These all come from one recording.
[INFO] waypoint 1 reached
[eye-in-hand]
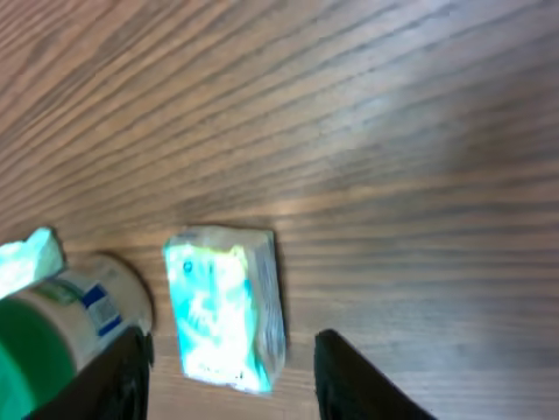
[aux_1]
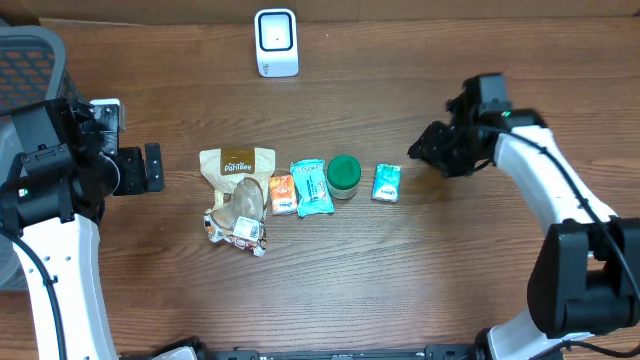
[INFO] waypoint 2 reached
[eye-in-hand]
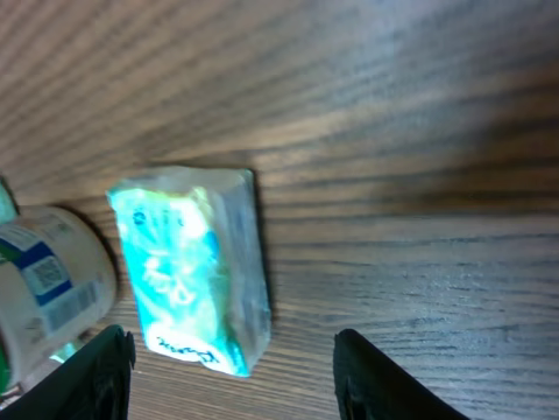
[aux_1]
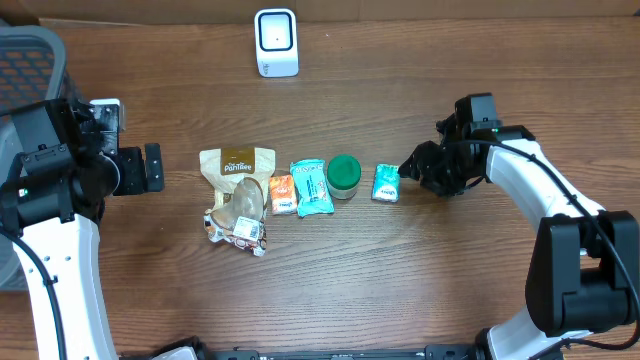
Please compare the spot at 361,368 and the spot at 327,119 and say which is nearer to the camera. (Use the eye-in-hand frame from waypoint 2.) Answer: The spot at 361,368.
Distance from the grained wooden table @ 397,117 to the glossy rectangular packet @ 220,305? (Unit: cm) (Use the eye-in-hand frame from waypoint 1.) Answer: 10.6 cm.
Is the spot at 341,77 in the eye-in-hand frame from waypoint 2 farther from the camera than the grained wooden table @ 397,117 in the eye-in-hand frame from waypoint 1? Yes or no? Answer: No.
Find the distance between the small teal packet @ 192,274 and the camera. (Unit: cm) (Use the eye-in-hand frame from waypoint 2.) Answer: 12.1 cm.
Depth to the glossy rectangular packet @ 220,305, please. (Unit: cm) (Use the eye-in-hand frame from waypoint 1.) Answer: 16.6 cm.
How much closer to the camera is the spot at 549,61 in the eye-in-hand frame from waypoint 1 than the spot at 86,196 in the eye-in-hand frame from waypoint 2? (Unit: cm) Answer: 4.8 cm.
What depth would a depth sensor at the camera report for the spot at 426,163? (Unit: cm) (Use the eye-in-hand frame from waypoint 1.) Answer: 14.8 cm.
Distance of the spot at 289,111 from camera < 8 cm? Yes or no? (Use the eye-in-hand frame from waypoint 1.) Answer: No.
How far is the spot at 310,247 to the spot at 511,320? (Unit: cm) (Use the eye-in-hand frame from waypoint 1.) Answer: 8.2 cm.
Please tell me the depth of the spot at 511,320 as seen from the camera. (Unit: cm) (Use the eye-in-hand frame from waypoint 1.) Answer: 15.3 cm.
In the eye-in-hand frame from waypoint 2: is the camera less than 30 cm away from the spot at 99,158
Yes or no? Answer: Yes.
